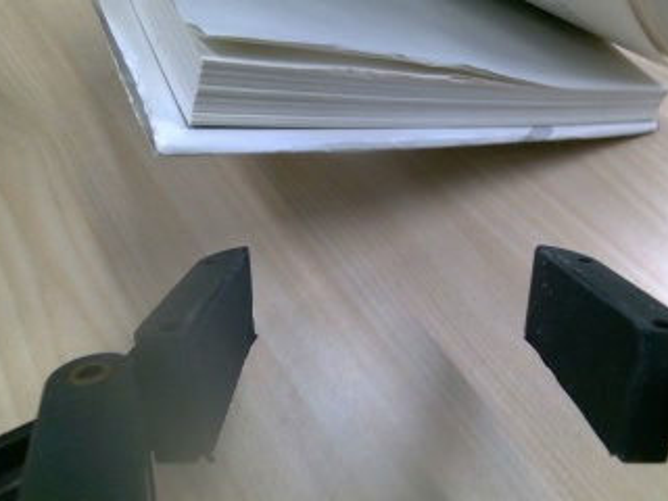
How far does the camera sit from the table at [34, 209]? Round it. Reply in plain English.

Its depth is about 5 in.

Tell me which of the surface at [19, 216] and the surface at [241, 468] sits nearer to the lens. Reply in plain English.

The surface at [241, 468] is closer to the camera.

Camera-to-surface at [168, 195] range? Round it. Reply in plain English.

About 6 in.

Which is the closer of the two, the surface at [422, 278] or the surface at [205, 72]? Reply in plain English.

The surface at [205, 72] is the nearer one.

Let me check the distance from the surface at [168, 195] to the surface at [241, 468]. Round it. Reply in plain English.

The distance is about 3 in.

